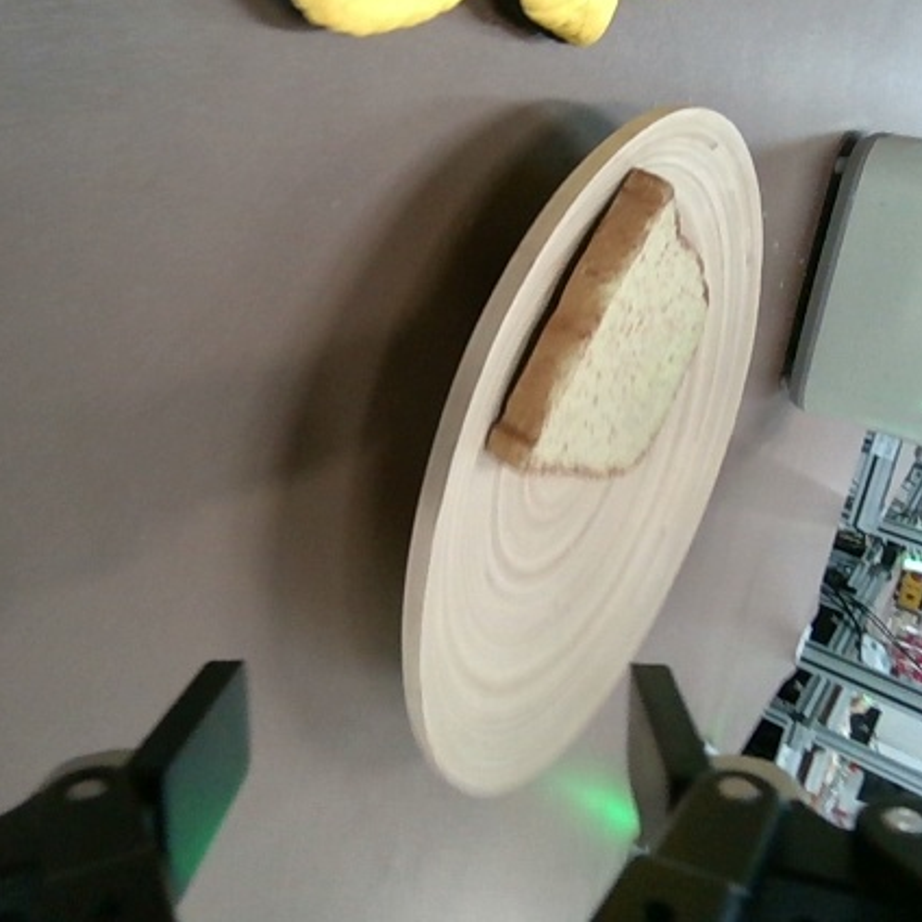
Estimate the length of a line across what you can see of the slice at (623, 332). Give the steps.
Real size ≈ 10.5 cm
Edge pixels: (553, 473), (677, 224)
Size in pixels = sqrt((677 - 553)^2 + (473 - 224)^2) = 278 px
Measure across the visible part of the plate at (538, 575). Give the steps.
Real size ≈ 27.4 cm
Edge pixels: (464, 791), (691, 110)
Size in pixels = sqrt((691 - 464)^2 + (791 - 110)^2) = 718 px
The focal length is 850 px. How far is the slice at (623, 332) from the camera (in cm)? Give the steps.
Distance from the camera = focal length * real size / size in pixels = 850 * 10.5 / 278 = 32.1 cm
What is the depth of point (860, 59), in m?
0.66
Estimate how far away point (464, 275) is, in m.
0.30
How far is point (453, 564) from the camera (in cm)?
31.0
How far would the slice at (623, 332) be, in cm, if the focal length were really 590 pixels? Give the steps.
Distance from the camera = focal length * real size / size in pixels = 590 * 10.5 / 278 = 22.3 cm
